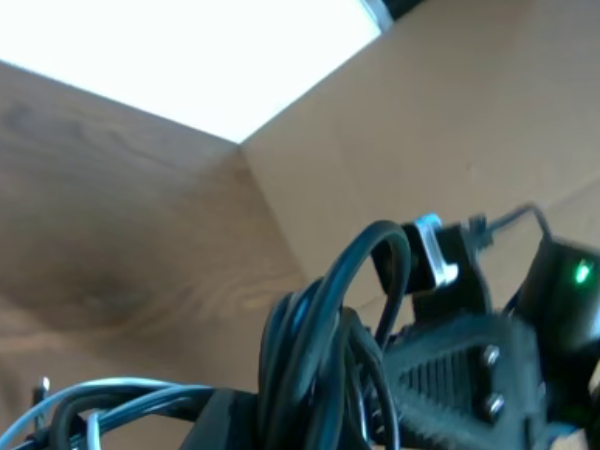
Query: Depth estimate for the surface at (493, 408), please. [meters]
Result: 0.223 meters
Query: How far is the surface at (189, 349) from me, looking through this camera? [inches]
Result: 23.1 inches
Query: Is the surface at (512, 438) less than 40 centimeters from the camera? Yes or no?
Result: yes
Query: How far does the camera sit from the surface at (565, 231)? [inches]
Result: 32.1 inches
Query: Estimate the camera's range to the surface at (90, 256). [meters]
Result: 0.526 meters
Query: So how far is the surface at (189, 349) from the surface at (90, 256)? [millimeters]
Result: 159 millimeters
